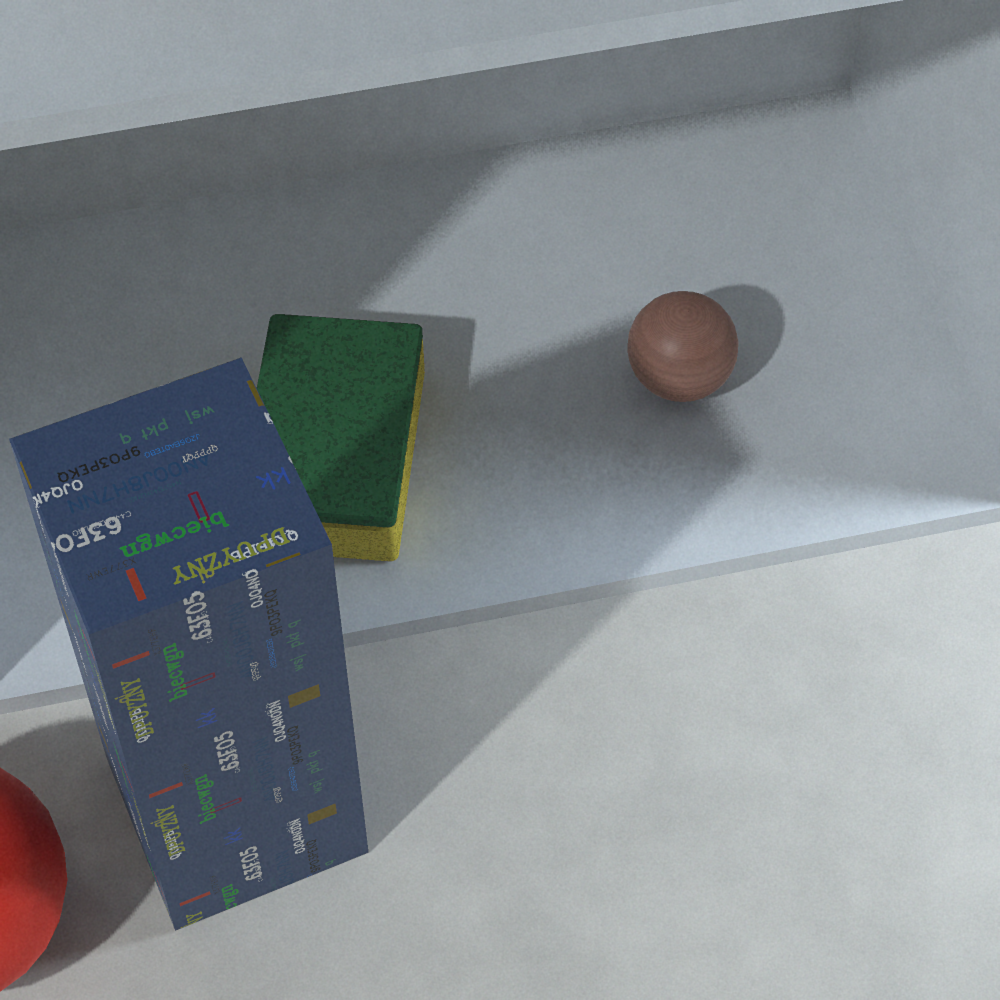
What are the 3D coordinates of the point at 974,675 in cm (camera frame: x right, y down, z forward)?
(17.5, 6.5, 88.7)

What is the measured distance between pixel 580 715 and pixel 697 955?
10.1 cm

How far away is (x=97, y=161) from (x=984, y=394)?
14.37 inches

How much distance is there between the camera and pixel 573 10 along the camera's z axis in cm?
65.6

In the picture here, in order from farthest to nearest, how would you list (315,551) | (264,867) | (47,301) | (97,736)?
1. (47,301)
2. (97,736)
3. (264,867)
4. (315,551)

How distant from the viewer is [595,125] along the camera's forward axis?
1.020 m

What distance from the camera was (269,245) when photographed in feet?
3.244

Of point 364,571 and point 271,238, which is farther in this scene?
point 271,238

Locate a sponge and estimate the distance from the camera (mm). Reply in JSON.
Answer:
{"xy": [348, 421], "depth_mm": 902}

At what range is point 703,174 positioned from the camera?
1008mm

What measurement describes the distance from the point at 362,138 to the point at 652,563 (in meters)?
0.227

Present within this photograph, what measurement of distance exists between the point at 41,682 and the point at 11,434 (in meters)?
0.113

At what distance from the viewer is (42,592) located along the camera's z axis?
0.897 m

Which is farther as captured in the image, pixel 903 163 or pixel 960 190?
pixel 903 163

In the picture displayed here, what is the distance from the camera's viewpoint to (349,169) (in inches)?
39.73

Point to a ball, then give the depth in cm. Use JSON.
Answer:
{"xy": [682, 346], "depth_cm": 91.0}

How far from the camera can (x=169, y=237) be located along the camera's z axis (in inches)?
39.03

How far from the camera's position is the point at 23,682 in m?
0.876

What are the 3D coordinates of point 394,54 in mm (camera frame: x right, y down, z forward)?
(-28, -120, 647)
